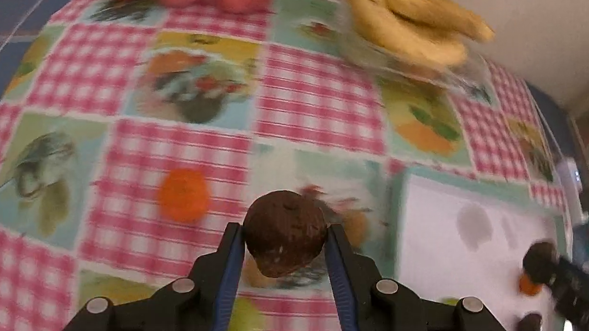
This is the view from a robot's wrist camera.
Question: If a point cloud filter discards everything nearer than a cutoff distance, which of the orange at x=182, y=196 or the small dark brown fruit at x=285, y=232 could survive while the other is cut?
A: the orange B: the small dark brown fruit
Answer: A: the orange

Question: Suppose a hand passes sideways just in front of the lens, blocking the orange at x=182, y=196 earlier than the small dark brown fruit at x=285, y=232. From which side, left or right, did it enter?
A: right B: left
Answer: B: left

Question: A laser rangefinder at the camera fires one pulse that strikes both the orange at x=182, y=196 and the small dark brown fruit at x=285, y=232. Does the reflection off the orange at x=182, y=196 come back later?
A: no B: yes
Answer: B: yes

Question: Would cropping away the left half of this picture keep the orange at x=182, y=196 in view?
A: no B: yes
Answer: A: no

